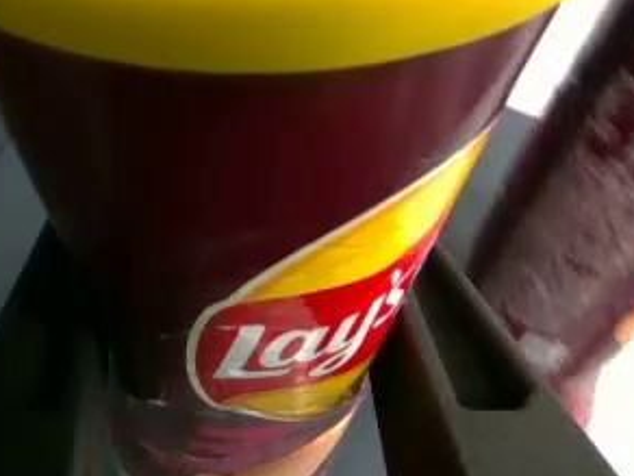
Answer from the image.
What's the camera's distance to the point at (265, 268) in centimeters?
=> 6.4 centimeters
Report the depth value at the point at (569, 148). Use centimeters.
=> 20.9 centimeters
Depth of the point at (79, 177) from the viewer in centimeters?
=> 5.7 centimeters
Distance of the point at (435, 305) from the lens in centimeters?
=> 9.6 centimeters
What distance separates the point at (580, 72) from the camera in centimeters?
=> 19.9 centimeters
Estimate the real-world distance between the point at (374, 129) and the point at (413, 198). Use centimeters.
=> 1.2 centimeters
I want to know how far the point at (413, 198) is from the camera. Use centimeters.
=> 6.3 centimeters
